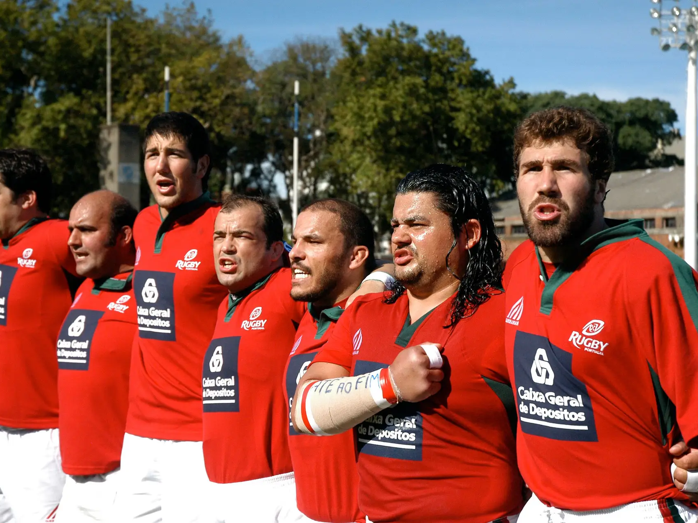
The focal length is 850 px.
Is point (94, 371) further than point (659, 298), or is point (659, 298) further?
point (94, 371)

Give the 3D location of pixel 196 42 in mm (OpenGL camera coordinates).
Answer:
(-6831, 9779, -38075)

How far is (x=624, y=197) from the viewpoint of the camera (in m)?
33.4

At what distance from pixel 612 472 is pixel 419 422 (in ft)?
2.16

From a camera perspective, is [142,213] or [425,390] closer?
[425,390]

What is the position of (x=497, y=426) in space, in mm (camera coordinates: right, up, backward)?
(522, -579, -3001)

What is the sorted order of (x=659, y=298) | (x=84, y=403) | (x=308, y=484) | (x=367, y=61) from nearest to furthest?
(x=659, y=298) < (x=308, y=484) < (x=84, y=403) < (x=367, y=61)

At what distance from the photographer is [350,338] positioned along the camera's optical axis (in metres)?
3.33

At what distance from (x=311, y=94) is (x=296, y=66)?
2.20m

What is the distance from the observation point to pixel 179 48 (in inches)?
1447

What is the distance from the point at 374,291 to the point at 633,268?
1304mm

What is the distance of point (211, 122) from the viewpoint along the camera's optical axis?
32875mm

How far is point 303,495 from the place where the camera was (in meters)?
3.83

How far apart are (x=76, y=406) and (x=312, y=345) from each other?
212 centimetres

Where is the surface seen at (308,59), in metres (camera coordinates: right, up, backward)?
(-2.21, 10.98, -46.48)

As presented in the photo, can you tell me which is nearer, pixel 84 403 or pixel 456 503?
pixel 456 503

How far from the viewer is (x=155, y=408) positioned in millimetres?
4835

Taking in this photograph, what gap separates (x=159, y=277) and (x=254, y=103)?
37746mm

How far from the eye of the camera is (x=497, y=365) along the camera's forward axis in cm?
300

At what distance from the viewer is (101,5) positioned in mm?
31141

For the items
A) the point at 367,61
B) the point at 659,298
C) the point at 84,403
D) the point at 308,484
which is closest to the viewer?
the point at 659,298

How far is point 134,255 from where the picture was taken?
5.70 metres

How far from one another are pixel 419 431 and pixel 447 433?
97 mm
